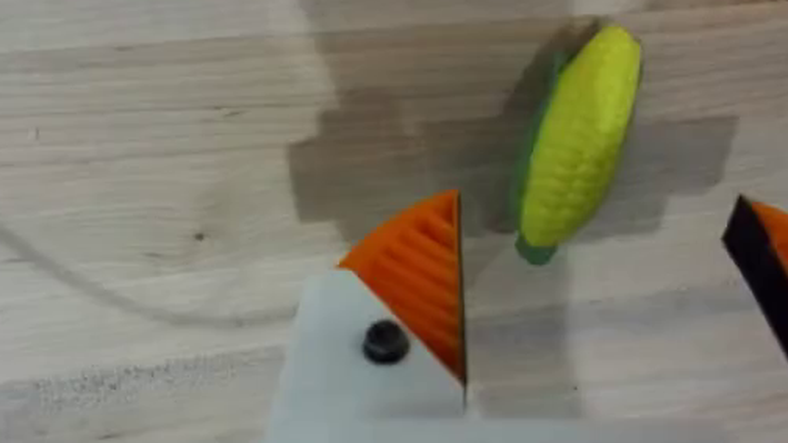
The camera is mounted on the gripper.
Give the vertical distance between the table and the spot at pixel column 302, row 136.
It's 0.000 metres up.
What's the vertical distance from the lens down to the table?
The camera is at 0.210 metres.
